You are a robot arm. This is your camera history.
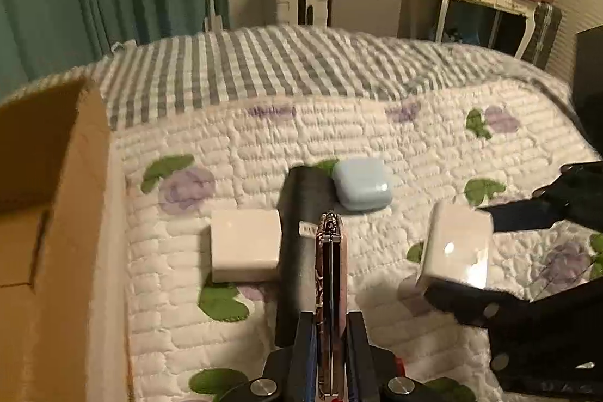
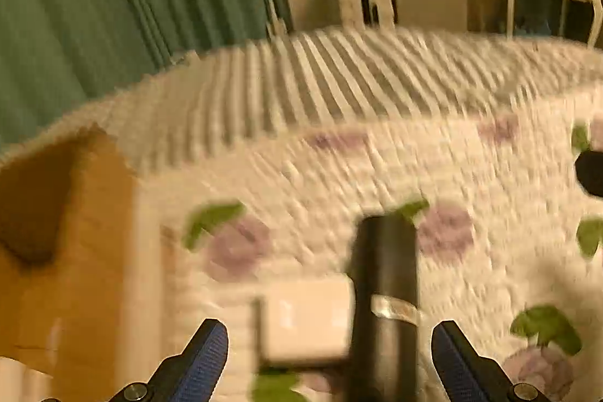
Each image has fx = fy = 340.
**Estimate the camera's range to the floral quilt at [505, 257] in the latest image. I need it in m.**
The z-distance from the camera to the floral quilt at [505, 257] in the latest image is 0.202 m.

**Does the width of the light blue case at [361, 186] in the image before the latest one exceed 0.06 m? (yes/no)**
No.

